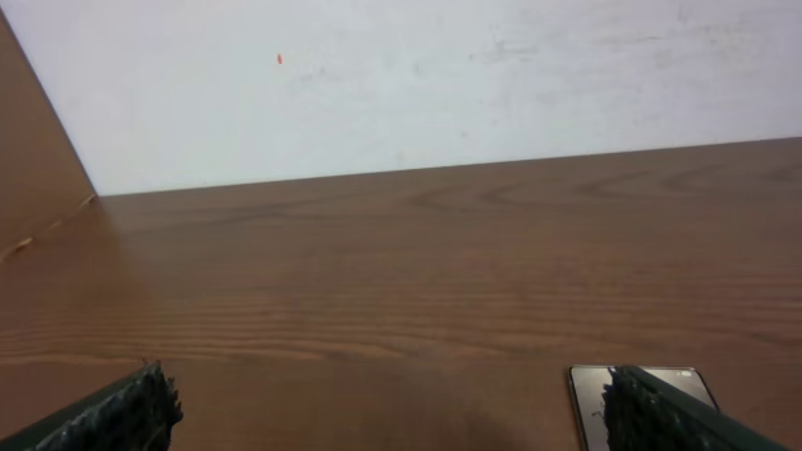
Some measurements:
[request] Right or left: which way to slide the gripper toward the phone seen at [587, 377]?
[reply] That's right.
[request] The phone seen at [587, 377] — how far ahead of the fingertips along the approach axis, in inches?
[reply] About 5.5 inches, forward only.
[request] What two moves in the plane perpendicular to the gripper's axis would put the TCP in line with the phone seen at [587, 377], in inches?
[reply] Go 5.3 inches to the right and 5.1 inches down.
